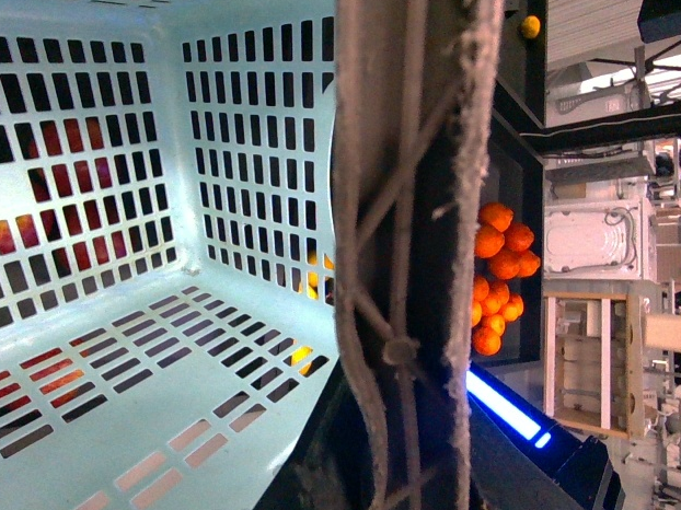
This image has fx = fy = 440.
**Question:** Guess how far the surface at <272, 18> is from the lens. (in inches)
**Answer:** 9.4in.

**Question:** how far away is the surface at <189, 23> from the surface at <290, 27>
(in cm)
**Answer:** 7.8cm.

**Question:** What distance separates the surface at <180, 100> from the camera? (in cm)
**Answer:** 29.1cm.

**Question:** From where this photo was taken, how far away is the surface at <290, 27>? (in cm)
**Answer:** 23.7cm.

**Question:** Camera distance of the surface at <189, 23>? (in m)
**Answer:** 0.271m.

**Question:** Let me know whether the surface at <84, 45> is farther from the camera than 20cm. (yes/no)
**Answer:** Yes.

